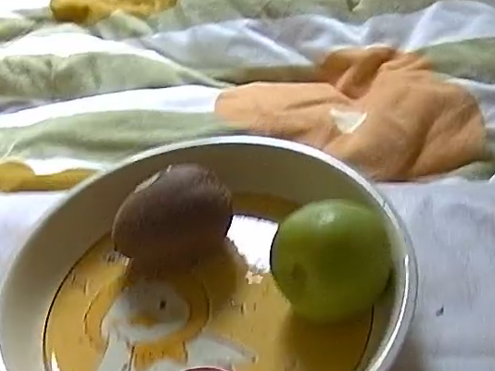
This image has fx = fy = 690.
(1) Jaw opening for the green apple located at column 333, row 249? In mm, please. Digits only.
Solution: 54
(2) What's the depth to the flower-patterned quilt located at column 451, row 27? In mm, please. Digits only.
Solution: 736
(3) Along the viewing direction, how far away is the green apple located at column 333, row 249? In mm, please. Digits only.
Solution: 290
(4) Checking: how far is the green apple located at column 333, row 249 from the flower-patterned quilt located at column 451, row 27? In mm, please. Digits only.
Solution: 571
